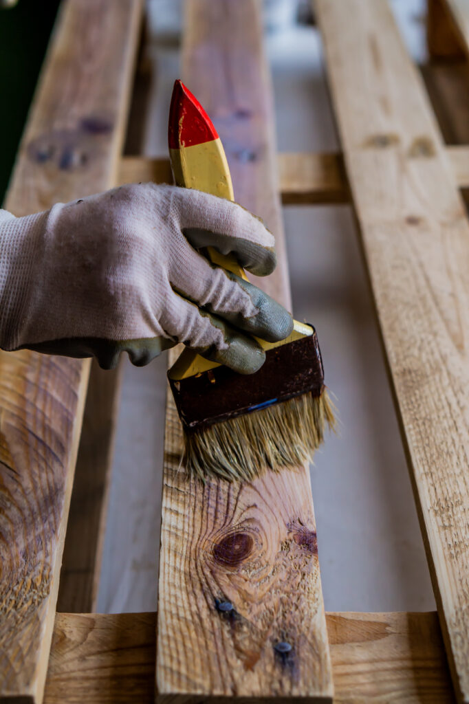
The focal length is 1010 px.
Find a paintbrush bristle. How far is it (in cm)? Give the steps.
Location: (260, 440)
Edge pixels: (183, 465), (333, 414)
Apparent size = √((333 − 183)² + (465 − 414)²) = 158 px
Actual size ≈ 9.6 cm
Distance = focal length × actual size ÷ apparent size = 1010 × 9.6 ÷ 158 = 61.4 cm
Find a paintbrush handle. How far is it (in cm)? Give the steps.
Location: (208, 178)
Edge pixels: (179, 81), (216, 366)
Apparent size = √((216 − 179)² + (366 − 81)²) = 287 px
Actual size ≈ 15.8 cm
Distance = focal length × actual size ÷ apparent size = 1010 × 15.8 ÷ 287 = 55.6 cm
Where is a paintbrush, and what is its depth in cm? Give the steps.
Location: (224, 393)
Edge pixels: (179, 81), (263, 469)
Apparent size = √((263 − 179)² + (469 − 81)²) = 397 px
Actual size ≈ 23.8 cm
Distance = focal length × actual size ÷ apparent size = 1010 × 23.8 ÷ 397 = 60.5 cm
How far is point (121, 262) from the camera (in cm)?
53.0
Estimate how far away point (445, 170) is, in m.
0.806
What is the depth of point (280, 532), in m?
0.583
